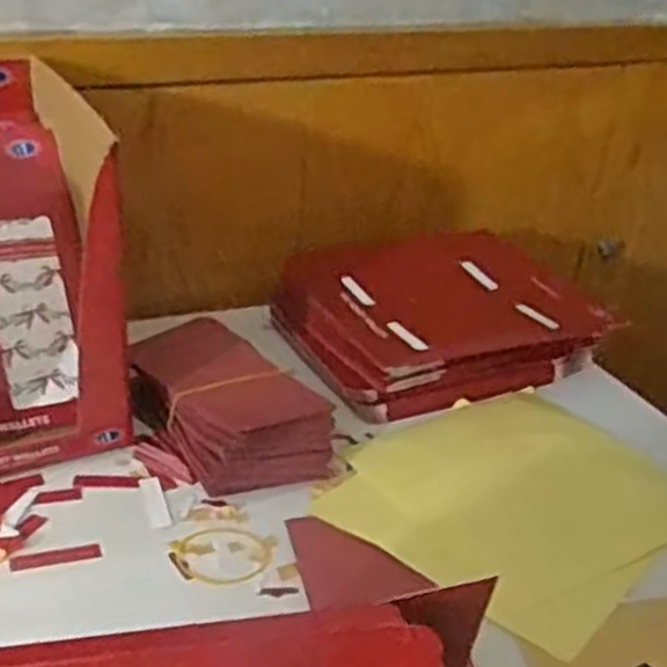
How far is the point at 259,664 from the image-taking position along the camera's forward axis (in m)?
0.29

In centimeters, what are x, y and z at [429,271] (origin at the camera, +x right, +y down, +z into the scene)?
(9.6, -6.0, 92.6)

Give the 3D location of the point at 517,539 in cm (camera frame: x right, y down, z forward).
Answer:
(13.0, 14.7, 62.6)

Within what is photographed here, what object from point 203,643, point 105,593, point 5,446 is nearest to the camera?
point 203,643

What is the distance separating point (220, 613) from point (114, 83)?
476mm

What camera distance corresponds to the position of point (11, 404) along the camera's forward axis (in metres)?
0.68

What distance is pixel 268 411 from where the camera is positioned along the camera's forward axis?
2.233 feet

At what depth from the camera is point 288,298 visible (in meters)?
0.85

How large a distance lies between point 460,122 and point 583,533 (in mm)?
599

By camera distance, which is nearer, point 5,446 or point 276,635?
point 276,635

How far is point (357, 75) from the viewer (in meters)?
0.93

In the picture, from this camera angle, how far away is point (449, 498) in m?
0.65

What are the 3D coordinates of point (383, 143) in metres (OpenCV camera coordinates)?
(0.051, -0.196, 0.970)

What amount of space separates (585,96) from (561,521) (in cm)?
59.2

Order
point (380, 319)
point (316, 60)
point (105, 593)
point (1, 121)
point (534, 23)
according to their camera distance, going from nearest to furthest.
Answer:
1. point (105, 593)
2. point (1, 121)
3. point (380, 319)
4. point (316, 60)
5. point (534, 23)

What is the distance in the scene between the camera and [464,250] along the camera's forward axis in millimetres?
933

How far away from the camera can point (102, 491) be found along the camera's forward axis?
2.121 ft

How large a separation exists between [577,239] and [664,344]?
0.39 m

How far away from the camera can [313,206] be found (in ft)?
3.18

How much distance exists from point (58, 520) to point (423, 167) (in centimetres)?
57.5

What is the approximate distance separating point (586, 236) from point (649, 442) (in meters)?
0.45

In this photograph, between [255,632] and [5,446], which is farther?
[5,446]

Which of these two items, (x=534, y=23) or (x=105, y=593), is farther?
(x=534, y=23)
